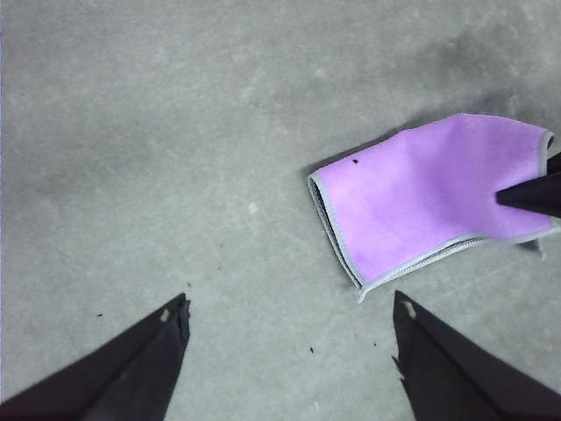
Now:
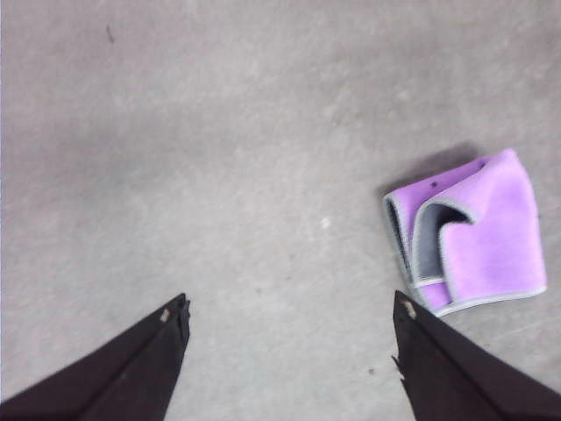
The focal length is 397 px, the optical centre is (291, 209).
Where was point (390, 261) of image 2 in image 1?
[320, 240]
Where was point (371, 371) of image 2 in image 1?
[311, 350]
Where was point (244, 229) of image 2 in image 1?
[168, 223]
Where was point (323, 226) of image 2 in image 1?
[251, 212]
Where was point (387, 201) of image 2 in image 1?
[312, 181]
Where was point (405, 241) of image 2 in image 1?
[332, 219]
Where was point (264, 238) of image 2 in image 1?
[189, 230]
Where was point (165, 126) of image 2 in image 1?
[68, 122]
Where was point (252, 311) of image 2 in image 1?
hidden
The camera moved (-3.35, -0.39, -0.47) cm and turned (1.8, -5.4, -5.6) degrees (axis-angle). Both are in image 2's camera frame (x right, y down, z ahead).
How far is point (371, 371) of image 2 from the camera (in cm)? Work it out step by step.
Same point in image 1: (311, 350)
Lens distortion: small
With the camera's turn undone = (311, 350) rotated by (-1.8, 5.4, 5.6) degrees = (334, 369)
Shift in x = 334 - 371 = -37 px
Pixels from centre = 334 - 291 = 43 px
Depth = (focal length · move right - pixels from centre · move ahead) / shift = (397 · (-3.35) - 43 · (-0.47)) / (-37) = (-1329.95 - (-20.21)) / (-37) = -1309.74 / (-37) = 35.4 cm
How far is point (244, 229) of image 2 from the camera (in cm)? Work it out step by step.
Same point in image 1: (168, 223)
Lens distortion: small
With the camera's turn undone = (168, 223) rotated by (-1.8, 5.4, 5.6) degrees = (206, 225)
Shift in x = 206 - 244 = -38 px
Pixels from centre = 206 - 291 = -85 px
Depth = (focal length · move right - pixels from centre · move ahead) / shift = (397 · (-3.35) - (-85) · (-0.47)) / (-38) = (-1329.95 - 39.95) / (-38) = -1369.9 / (-38) = 36.1 cm
